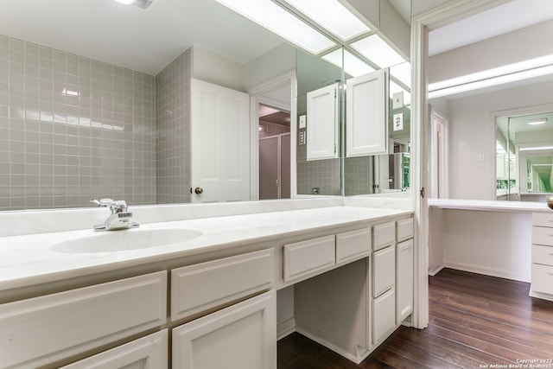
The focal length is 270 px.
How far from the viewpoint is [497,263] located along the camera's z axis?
9.05 ft

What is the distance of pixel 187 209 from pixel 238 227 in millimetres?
376

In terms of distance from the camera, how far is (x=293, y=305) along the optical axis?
1.80m

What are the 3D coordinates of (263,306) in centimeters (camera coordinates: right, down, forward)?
(-4, 40, 88)

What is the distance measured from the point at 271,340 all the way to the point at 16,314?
70cm

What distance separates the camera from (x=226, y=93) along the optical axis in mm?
1511

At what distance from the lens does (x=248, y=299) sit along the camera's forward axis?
0.85 metres

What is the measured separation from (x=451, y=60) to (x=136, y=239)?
3559 mm

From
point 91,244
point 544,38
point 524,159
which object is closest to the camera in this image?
point 91,244

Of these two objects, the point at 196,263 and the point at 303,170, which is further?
the point at 303,170

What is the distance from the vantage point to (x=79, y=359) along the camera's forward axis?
1.82 ft

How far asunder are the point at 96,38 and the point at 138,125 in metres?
0.38

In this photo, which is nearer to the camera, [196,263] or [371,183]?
[196,263]

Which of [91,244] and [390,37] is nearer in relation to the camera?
[91,244]

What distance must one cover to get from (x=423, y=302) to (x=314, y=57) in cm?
194

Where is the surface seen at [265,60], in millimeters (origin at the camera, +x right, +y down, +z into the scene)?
(-69, -788, 1693)

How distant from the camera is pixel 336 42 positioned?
2104 mm

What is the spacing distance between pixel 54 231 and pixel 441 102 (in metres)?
4.28

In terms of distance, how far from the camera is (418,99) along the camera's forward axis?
1.76 m

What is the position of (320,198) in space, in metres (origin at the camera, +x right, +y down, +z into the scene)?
(0.33, 0.10, 2.00)

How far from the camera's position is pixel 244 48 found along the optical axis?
5.17 feet

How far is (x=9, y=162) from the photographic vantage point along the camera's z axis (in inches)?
35.8

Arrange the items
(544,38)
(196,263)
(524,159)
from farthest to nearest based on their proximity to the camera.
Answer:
1. (524,159)
2. (544,38)
3. (196,263)
